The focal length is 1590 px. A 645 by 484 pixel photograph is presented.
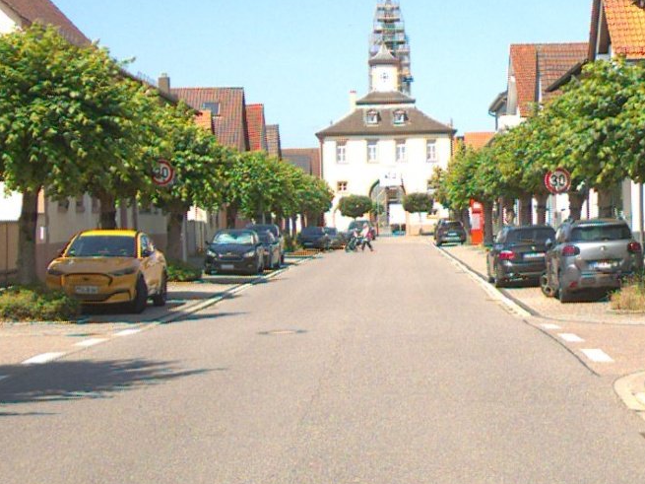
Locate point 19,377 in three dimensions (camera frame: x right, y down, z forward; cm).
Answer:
(-333, 142, 1788)

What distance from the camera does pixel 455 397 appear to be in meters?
14.6

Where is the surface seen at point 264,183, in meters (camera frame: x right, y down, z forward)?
(-2.35, -2.28, 66.01)

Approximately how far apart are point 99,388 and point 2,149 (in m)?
12.8

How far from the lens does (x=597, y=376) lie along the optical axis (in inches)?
637

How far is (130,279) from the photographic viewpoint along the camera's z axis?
32013 mm

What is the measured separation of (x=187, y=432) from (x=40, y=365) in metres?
7.13

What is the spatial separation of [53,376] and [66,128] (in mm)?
10747

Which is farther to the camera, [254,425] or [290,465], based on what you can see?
[254,425]

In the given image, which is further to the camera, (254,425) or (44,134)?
(44,134)

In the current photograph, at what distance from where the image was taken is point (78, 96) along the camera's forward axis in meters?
27.9

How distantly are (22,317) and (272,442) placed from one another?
719 inches

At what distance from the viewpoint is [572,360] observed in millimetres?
18110

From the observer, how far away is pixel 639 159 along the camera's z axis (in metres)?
27.2

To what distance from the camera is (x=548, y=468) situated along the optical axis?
1031 cm

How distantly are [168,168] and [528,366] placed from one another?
72.1 ft

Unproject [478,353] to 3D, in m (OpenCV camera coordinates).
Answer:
(1.86, 1.27, 18.97)

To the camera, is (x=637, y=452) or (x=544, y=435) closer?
(x=637, y=452)

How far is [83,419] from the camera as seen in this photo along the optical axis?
536 inches

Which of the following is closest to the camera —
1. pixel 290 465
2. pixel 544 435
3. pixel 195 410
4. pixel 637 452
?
pixel 290 465

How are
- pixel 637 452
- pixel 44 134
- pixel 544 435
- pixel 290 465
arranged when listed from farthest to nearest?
pixel 44 134 → pixel 544 435 → pixel 637 452 → pixel 290 465

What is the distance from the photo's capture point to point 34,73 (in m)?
28.1

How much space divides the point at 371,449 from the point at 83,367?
8051 mm
